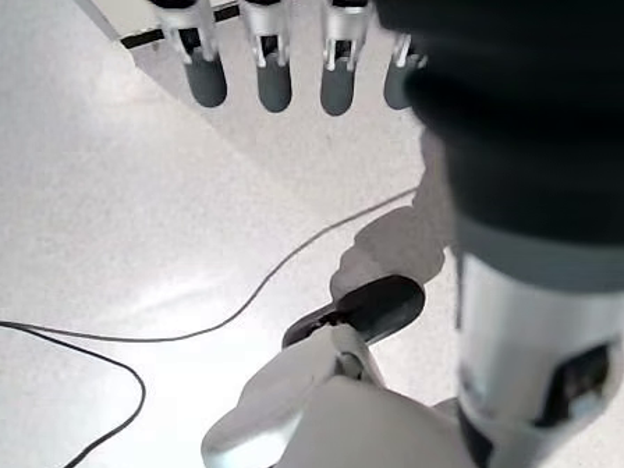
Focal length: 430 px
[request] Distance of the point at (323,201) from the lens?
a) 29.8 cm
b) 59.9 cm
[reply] b
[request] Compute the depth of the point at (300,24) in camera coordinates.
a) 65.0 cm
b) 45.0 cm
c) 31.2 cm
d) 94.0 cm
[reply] a
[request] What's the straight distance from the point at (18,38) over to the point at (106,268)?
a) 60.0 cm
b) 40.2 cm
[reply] b
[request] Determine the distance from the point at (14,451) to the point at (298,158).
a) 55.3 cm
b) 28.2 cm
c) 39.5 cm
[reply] a
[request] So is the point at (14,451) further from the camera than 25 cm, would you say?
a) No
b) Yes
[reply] b
